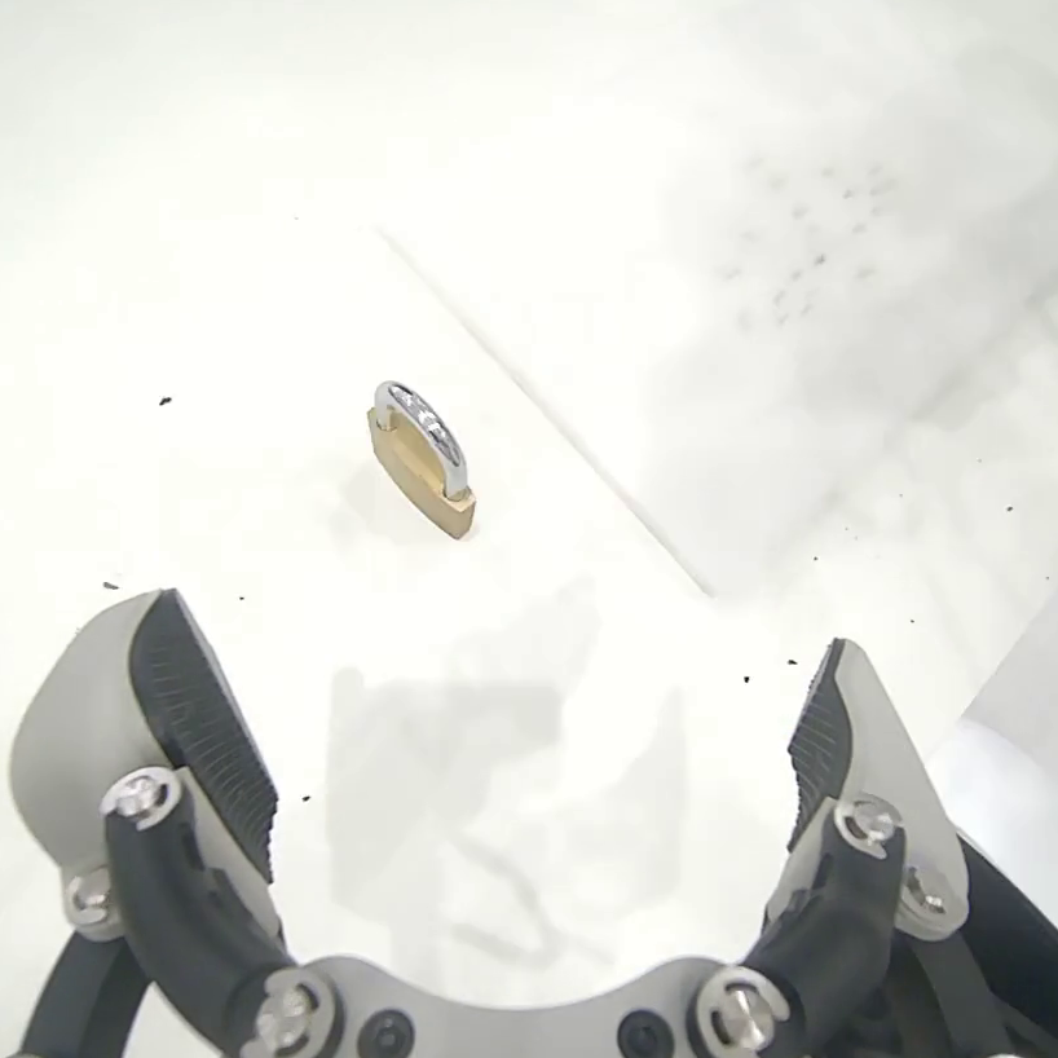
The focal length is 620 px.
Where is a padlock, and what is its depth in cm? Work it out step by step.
Location: (423, 476)
Edges: (375, 393), (471, 522)
Span in the image = √((471 - 375)² + (522 - 393)²) = 161 px
Physical span ≈ 5.1 cm
Distance = focal length · physical span / span in the image = 620 · 5.1 / 161 = 19.6 cm
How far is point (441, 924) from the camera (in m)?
0.21
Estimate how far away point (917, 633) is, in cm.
25.5
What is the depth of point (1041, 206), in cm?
29.7
